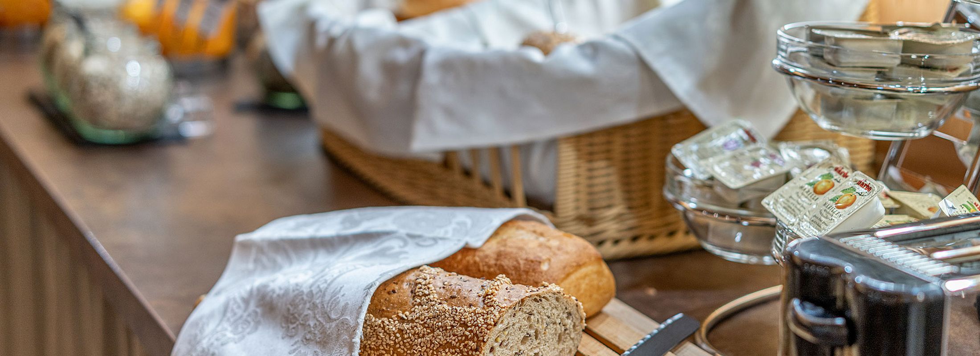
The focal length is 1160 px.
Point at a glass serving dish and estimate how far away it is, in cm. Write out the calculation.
Location: (721, 216)
Edge pixels: (665, 170), (775, 261)
Size in pixels = sqrt((775 - 665)^2 + (261 - 170)^2) = 143 px
Physical size: about 10.5 cm
Distance = focal length * physical size / size in pixels = 1160 * 10.5 / 143 = 85.2 cm
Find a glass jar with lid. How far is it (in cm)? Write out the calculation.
Location: (116, 85)
Edge pixels: (115, 21), (119, 143)
Size in pixels = sqrt((119 - 115)^2 + (143 - 21)^2) = 122 px
Physical size: about 14.4 cm
Distance = focal length * physical size / size in pixels = 1160 * 14.4 / 122 = 136.9 cm
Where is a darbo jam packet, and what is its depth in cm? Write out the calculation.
Location: (806, 190)
Edge pixels: (772, 213), (844, 164)
Size in pixels = sqrt((844 - 772)^2 + (213 - 164)^2) = 87 px
Physical size: about 5.8 cm
Distance = focal length * physical size / size in pixels = 1160 * 5.8 / 87 = 77.3 cm
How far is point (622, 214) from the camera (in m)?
1.02
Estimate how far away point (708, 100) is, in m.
0.95
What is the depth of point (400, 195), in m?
1.20
